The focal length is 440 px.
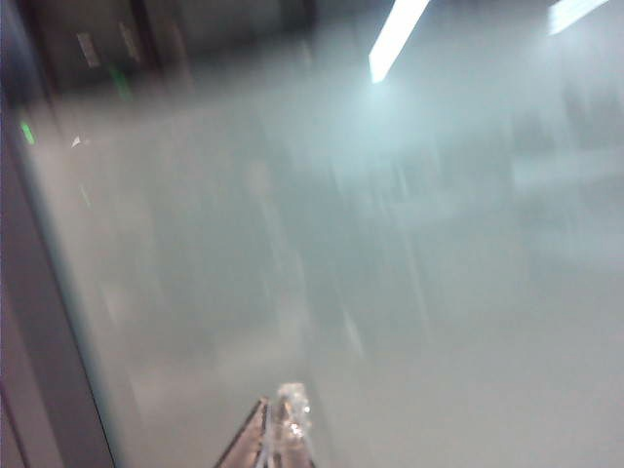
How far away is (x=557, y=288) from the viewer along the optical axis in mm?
397

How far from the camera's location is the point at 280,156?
0.39 meters

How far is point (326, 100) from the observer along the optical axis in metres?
0.40

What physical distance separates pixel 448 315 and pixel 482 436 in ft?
0.38

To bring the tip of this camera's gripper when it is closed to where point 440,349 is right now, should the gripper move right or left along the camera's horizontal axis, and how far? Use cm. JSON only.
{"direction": "right", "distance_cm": 12.0}

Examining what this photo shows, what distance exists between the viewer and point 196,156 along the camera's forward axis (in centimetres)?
40.1

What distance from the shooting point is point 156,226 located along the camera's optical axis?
40.5 centimetres

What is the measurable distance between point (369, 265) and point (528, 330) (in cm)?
15.4

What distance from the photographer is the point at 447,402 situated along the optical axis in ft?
1.33

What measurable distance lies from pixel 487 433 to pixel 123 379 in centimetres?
33.7

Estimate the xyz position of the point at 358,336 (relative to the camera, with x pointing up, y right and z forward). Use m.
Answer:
(-0.095, 0.037, 0.402)

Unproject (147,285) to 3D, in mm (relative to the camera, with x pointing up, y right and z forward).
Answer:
(-48, -156, 408)

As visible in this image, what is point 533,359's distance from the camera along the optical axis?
0.40 metres

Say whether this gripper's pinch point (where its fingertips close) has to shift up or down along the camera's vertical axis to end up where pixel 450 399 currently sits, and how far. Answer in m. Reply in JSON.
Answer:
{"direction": "down", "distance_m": 0.114}

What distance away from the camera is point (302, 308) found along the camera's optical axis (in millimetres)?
399

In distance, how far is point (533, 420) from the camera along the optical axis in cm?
40.2

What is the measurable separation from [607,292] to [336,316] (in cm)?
24.3

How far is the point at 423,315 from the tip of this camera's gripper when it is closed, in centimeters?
32.6

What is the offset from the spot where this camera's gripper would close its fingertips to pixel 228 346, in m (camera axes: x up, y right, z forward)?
(-0.068, -0.073, 0.313)

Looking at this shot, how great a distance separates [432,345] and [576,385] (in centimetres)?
13.4

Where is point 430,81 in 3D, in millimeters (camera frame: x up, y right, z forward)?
(133, 99, 392)

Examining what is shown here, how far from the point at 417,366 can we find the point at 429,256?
0.10 m
